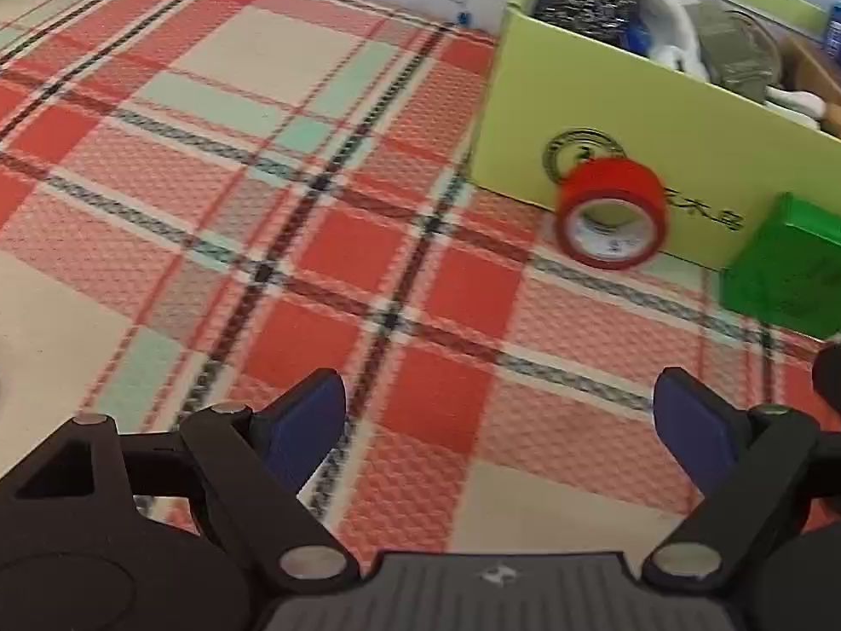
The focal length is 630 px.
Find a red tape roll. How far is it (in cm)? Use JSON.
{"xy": [613, 205], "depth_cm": 25.2}
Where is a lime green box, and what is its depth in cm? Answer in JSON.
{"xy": [566, 98], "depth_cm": 23.4}
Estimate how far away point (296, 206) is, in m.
0.24
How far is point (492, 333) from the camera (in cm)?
22.8
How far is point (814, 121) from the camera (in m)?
0.25
